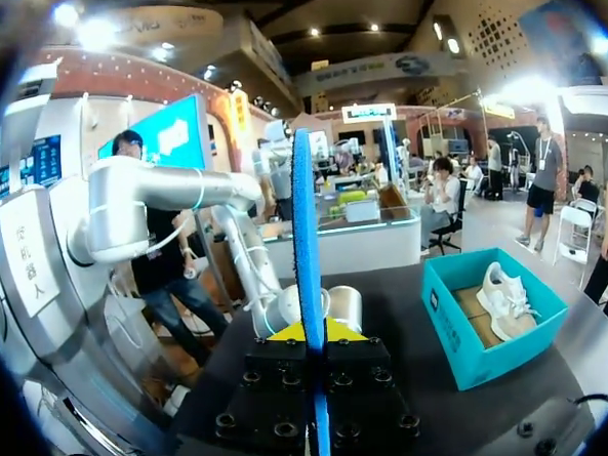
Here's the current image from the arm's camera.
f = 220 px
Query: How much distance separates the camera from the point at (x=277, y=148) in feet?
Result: 4.4
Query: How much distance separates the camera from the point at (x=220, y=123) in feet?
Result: 13.4
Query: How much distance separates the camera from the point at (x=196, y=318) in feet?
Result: 5.7
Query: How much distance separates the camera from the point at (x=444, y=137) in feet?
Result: 16.0
